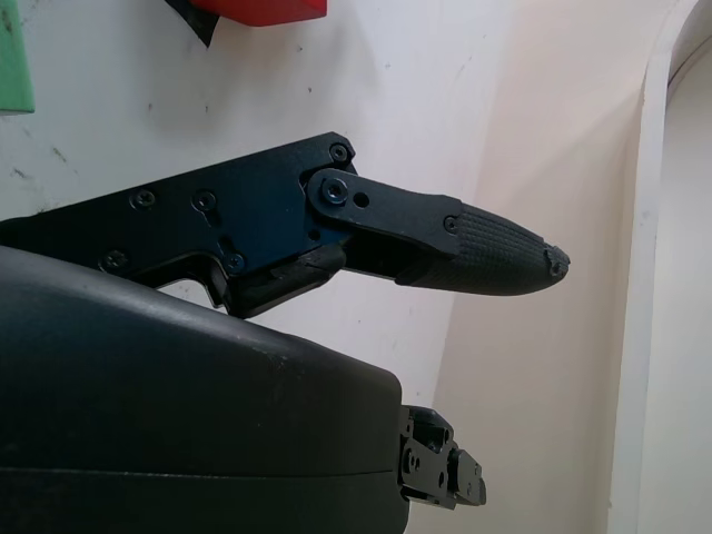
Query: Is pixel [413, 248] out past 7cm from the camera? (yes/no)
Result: Yes
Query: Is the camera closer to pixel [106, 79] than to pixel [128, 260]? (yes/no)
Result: No
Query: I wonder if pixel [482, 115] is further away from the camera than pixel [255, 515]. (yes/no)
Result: Yes
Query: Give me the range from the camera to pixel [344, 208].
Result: 8.7cm
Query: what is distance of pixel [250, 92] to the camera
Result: 24.7cm
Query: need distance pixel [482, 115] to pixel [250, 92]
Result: 49.1cm
